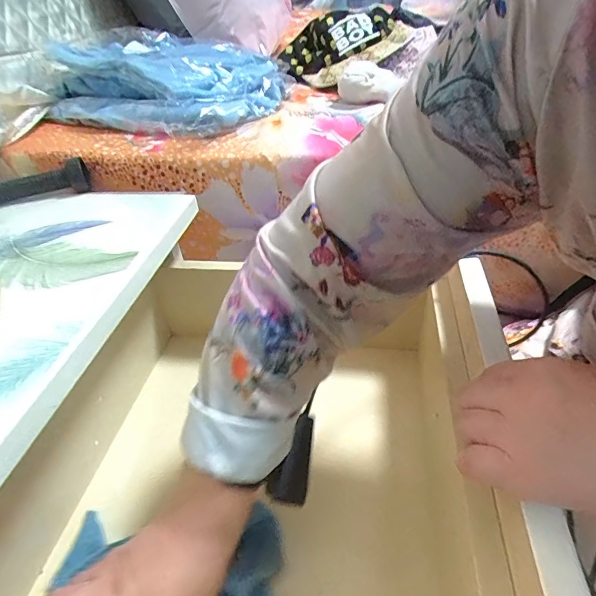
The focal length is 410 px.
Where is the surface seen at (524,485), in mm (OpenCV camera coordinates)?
(110, 91, 198)

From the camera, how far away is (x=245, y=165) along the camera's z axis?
0.499 m

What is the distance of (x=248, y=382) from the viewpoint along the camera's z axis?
0.867 ft

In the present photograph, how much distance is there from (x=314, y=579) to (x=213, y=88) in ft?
1.958

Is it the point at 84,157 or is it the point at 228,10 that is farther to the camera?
the point at 228,10

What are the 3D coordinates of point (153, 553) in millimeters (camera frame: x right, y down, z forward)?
(-99, 176, 281)

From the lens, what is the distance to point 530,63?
0.175 meters

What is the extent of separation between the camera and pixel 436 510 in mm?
344

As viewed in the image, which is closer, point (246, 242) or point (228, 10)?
point (246, 242)

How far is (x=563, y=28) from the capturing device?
6.41 inches

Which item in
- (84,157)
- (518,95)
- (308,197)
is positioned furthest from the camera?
(84,157)

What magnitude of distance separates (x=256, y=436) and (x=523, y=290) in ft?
1.431

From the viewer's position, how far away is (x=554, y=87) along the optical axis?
17.5 cm

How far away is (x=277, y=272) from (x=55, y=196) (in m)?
0.378

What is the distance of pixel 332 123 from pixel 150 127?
0.239 meters

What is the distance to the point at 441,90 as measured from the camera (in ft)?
0.668

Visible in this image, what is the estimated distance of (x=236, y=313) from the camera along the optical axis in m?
0.275

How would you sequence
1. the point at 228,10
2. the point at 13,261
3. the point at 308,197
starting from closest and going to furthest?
the point at 308,197
the point at 13,261
the point at 228,10

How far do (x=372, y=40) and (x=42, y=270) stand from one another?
25.28 inches

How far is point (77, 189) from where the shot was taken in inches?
20.02

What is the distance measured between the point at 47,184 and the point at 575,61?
1.731ft

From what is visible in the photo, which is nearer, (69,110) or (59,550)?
(59,550)

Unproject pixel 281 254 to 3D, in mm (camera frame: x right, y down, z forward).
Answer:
(-11, -29, 267)
